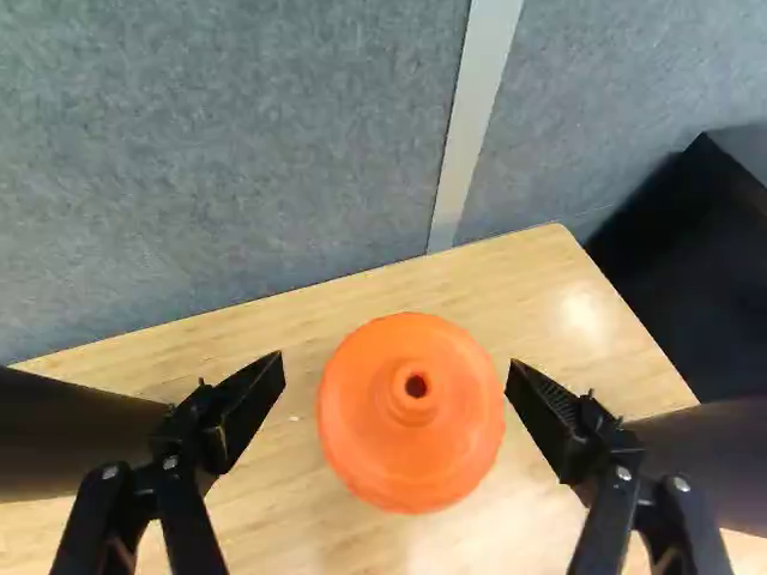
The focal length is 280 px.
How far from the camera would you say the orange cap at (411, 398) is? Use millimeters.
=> 86 millimeters
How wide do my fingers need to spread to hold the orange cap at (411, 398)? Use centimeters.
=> 6 centimeters
